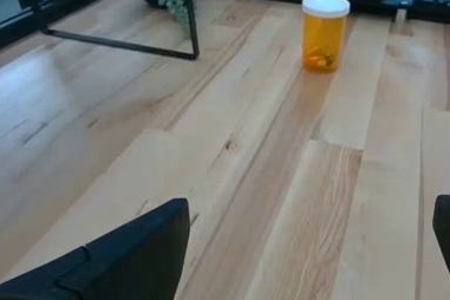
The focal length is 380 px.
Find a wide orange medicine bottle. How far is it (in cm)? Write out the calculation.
Position in the image: (324, 7)
Endpoints: (304, 33), (344, 33)
Apparent size = 344 - 304 = 40 px
True size ~ 3.9 cm
Depth = focal length * true size / apparent size = 380 * 3.9 / 40 = 37.0 cm
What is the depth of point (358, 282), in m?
0.213
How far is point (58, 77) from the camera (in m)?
0.374
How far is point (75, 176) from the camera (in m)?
0.270
